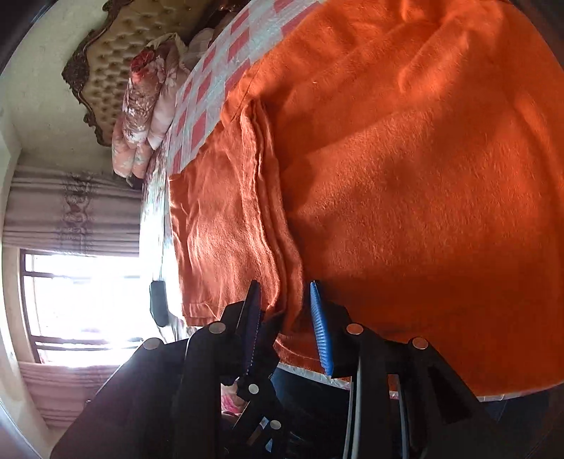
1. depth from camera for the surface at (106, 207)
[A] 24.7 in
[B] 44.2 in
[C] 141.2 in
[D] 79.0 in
D
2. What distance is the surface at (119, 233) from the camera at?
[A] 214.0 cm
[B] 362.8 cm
A
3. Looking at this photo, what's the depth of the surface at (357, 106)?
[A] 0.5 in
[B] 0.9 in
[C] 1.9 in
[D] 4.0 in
D
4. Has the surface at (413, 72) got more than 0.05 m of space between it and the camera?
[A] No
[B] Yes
B
